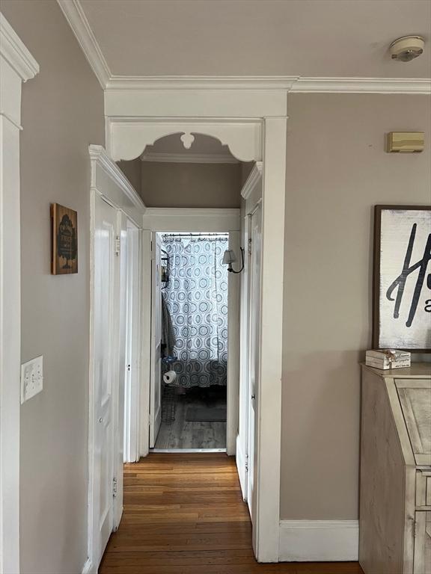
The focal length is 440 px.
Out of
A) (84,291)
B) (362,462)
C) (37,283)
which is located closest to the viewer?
(37,283)

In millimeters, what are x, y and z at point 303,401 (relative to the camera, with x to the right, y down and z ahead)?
(487, 636, 2422)

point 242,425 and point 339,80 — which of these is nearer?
point 339,80

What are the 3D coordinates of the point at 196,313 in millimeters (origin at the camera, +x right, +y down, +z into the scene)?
(-255, 355, 5852)

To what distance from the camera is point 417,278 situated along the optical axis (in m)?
2.37

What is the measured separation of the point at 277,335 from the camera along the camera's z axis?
2.38 meters

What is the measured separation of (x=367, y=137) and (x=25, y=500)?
7.50 ft

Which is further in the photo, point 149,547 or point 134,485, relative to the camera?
point 134,485

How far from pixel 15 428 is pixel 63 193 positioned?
0.87 metres

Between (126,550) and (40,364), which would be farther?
(126,550)

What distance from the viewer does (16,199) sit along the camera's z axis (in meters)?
1.21

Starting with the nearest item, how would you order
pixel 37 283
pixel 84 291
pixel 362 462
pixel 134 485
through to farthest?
pixel 37 283 < pixel 84 291 < pixel 362 462 < pixel 134 485

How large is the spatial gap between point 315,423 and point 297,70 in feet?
6.13

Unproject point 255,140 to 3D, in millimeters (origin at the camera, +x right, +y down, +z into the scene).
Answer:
(220, -802, 2398)

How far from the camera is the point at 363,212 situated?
94.3 inches

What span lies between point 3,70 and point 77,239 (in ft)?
2.61

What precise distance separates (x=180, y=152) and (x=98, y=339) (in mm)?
2174

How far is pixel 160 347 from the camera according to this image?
179 inches

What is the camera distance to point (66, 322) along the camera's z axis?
1.72 meters

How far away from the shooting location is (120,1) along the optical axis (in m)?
1.65

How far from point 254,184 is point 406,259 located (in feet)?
3.30

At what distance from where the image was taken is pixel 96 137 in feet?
7.13

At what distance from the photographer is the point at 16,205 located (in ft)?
3.98
